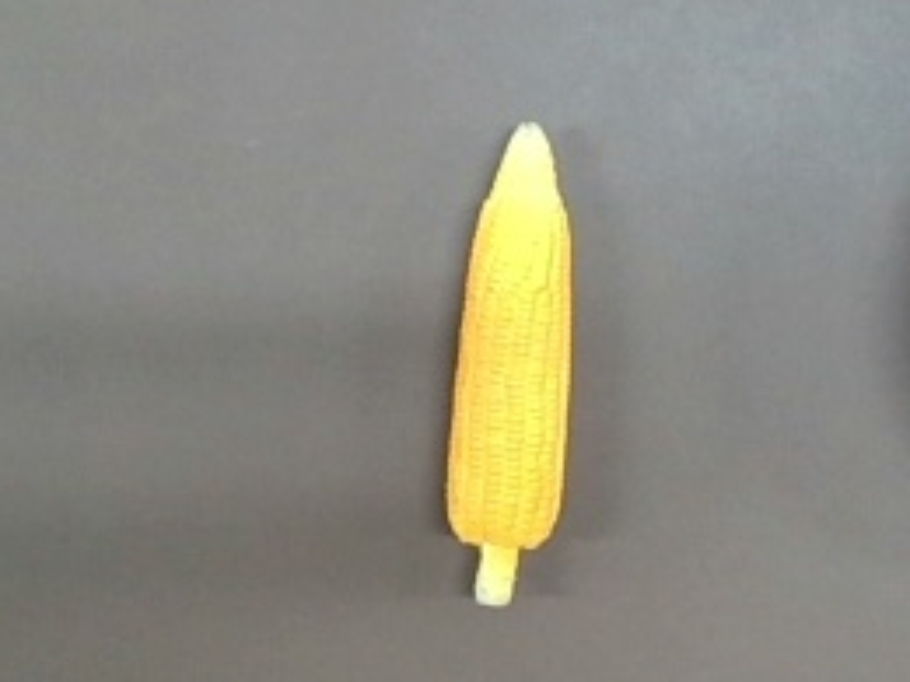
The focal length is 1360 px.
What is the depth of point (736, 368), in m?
0.607
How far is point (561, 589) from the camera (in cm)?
62.2
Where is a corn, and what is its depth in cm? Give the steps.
Location: (512, 382)
Endpoints: (498, 606), (525, 125)
Size in pixels = √((525 − 498)² + (606 − 125)²) = 482 px
Actual size ≈ 21.1 cm
Distance = focal length × actual size ÷ size in pixels = 1360 × 21.1 ÷ 482 = 59.5 cm
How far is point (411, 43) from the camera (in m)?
0.585
